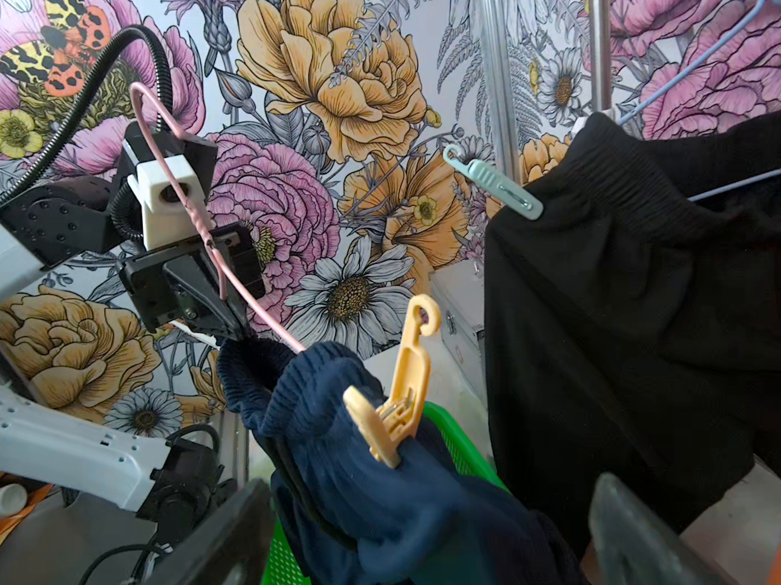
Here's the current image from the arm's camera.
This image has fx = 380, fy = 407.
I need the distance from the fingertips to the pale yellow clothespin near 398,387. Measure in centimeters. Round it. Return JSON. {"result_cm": 7}
